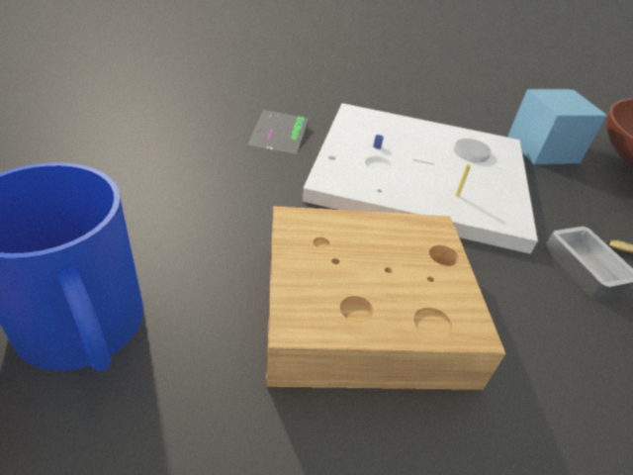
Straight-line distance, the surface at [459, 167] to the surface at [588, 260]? 0.153 meters
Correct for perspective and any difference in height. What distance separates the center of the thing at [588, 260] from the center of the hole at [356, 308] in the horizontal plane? 0.243 meters
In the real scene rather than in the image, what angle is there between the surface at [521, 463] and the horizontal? 0 deg
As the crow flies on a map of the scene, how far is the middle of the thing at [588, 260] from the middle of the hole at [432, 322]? 0.203 meters
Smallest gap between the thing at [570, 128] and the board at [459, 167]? 0.010 meters
